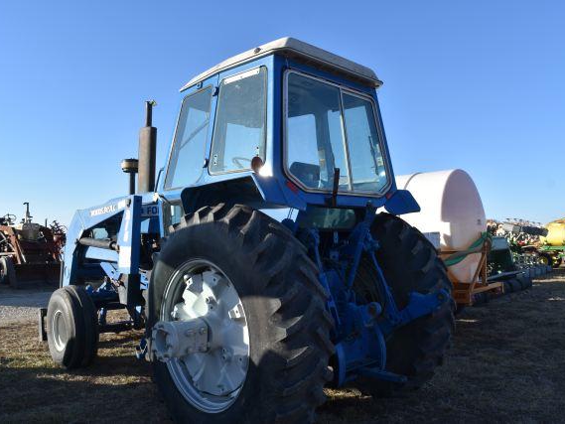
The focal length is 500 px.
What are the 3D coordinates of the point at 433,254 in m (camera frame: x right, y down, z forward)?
(1.22, 0.34, 4.02)

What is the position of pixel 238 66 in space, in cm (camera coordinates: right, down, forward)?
(-33, -111, 380)

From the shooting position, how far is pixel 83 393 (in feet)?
13.9

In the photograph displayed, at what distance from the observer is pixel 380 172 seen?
428cm

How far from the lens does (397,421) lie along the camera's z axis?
3543mm

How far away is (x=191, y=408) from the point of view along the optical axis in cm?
324

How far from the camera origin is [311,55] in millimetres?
3641

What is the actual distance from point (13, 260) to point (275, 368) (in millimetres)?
14647

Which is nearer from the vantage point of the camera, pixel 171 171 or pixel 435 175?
pixel 171 171

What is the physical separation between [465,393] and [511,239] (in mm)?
13951

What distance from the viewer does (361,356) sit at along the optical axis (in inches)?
145

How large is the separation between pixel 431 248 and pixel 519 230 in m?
11.6

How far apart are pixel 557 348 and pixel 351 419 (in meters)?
3.66

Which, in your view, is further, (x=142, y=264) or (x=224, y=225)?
(x=142, y=264)

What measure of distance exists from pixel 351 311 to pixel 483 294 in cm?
519

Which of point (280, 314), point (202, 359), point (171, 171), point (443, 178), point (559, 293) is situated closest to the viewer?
point (280, 314)

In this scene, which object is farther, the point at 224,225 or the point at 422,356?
the point at 422,356

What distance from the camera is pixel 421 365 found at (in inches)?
148

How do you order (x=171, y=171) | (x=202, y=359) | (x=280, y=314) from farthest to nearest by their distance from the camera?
(x=171, y=171) → (x=202, y=359) → (x=280, y=314)

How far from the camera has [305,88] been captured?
3.82 metres

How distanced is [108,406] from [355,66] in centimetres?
335

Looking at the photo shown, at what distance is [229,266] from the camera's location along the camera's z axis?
2.97 meters

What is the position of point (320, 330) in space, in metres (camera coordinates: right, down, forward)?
(0.21, 0.65, 2.77)
